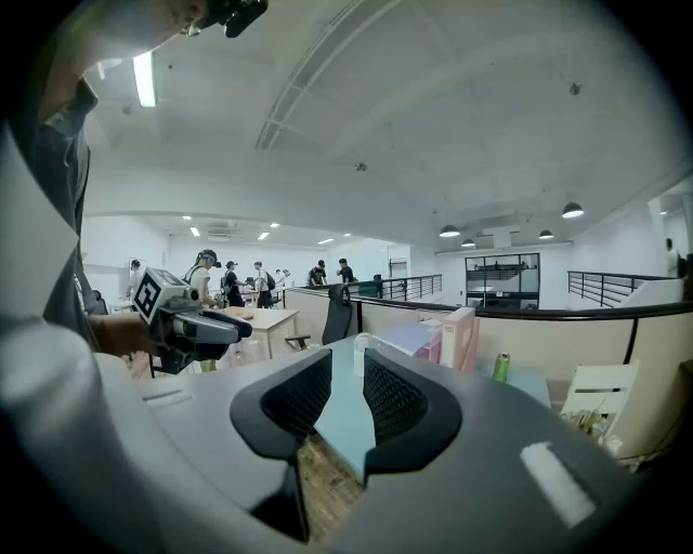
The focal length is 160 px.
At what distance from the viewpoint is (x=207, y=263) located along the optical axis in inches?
54.54

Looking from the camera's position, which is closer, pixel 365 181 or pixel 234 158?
pixel 234 158

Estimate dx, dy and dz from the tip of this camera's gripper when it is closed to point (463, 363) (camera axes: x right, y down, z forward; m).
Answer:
(0.439, 0.295, 0.378)

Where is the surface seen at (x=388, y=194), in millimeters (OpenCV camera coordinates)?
(1021, -1941, 3884)

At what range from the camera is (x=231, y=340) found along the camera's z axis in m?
0.188

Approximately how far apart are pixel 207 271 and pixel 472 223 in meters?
7.566

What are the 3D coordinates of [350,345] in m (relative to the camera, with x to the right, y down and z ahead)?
(0.014, 0.506, 1.029)

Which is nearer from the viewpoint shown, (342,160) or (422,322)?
(422,322)

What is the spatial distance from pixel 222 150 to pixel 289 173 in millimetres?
1201

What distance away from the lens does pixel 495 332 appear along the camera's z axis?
646mm

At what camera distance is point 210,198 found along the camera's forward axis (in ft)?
6.168

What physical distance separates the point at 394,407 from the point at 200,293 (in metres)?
1.988

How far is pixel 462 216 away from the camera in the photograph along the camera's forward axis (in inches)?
191.99

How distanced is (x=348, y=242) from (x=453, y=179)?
384.8cm

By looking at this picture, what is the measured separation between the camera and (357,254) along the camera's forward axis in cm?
581.0

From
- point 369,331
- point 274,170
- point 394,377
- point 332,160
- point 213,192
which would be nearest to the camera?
point 394,377

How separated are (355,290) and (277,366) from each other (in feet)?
12.434

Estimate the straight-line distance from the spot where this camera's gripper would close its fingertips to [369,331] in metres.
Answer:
1.301

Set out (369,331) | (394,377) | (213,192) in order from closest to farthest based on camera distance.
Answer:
(394,377), (369,331), (213,192)

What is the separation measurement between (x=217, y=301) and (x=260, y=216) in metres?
1.455

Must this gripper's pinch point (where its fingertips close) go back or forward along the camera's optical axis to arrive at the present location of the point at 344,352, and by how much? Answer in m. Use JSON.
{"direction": "forward", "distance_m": 0.836}

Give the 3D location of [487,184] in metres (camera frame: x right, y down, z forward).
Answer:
(3.560, -2.187, 3.112)

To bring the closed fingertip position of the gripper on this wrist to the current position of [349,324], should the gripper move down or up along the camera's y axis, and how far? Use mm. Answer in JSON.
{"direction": "down", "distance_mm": 352}

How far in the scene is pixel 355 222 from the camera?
356.9 cm

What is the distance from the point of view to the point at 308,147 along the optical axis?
247.4 cm

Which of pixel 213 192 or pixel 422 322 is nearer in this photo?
pixel 422 322

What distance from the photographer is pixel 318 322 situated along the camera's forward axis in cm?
185.4
